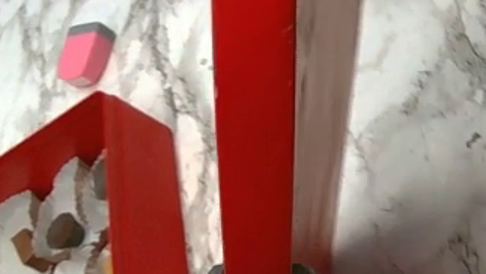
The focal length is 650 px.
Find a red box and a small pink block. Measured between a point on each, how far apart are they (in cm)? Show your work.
Red box: at (136, 220), depth ≈ 40.9 cm
Small pink block: at (88, 47), depth ≈ 55.6 cm
Offset across the image ≈ 16.3 cm
Depth offset = 55.6 - 40.9 = 14.7 cm
Total distance = √(offset across the image² + depth offset²) = √(16.3² + 14.7²) = 21.9 cm
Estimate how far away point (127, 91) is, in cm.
53.9
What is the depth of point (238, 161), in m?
0.102
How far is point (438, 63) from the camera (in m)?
0.379
